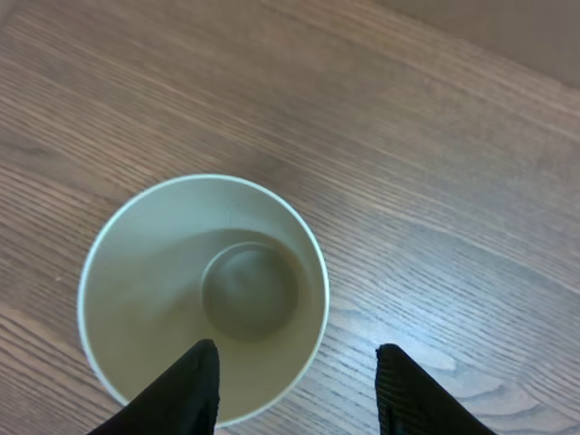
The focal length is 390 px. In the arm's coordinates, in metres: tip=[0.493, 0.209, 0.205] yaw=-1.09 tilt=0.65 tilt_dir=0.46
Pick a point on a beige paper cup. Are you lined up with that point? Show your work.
Beige paper cup: pixel (238, 301)
Spot straight below the gripper: (293, 318)
Error right in the picture ≈ -0.039 m
Error up in the picture ≈ 0.011 m
Picture right, in the arm's axes = (cos(yaw), sin(yaw)) = (cos(-1.09), sin(-1.09)) = (0.462, -0.887)
Picture up, in the arm's axes = (-sin(yaw), cos(yaw)) = (0.887, 0.462)
Move = error right × picture right + error up × picture up = -0.039 × (0.462, -0.887) + 0.011 × (0.887, 0.462) = (-0.008, 0.040) m
Target = tip + move = (0.493, 0.209) + (-0.008, 0.040) = (0.485, 0.249) m
Distance to move = √((-0.008)² + 0.040²) = 0.041 m
Lined up (within 0.02 m)? 0.041 ≥ 0.02, so no
